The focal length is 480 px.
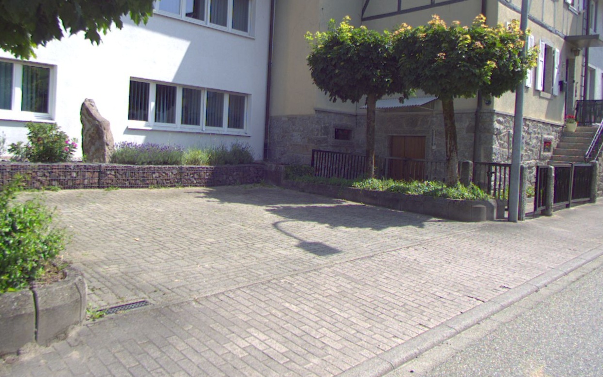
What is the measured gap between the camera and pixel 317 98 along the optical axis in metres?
13.7

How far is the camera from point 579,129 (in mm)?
16155

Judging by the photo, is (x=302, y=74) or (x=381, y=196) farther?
(x=302, y=74)

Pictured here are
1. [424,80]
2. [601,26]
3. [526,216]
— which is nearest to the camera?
[424,80]

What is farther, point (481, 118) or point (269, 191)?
point (481, 118)

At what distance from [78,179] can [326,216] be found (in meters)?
4.88

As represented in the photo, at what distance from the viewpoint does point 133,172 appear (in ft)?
32.6

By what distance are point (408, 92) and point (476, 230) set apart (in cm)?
427

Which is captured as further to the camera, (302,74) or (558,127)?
(558,127)

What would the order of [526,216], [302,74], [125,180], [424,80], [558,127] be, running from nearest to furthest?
1. [424,80]
2. [125,180]
3. [526,216]
4. [302,74]
5. [558,127]

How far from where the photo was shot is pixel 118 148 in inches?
417

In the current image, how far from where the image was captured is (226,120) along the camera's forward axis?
16191mm

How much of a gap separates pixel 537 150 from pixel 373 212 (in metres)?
7.41

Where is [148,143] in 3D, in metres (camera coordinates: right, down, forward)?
(-3.60, -0.99, 10.94)

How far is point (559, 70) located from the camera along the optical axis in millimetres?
15564

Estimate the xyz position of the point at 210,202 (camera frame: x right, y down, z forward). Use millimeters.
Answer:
(-1728, 261, 9014)

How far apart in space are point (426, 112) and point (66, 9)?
37.4ft

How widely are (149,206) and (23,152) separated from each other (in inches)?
122

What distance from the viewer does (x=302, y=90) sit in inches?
552

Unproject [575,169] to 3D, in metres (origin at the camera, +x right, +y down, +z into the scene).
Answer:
(6.36, -0.48, 12.37)

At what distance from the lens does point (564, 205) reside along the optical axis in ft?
41.6

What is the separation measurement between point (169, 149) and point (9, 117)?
11.3ft

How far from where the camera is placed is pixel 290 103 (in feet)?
47.3
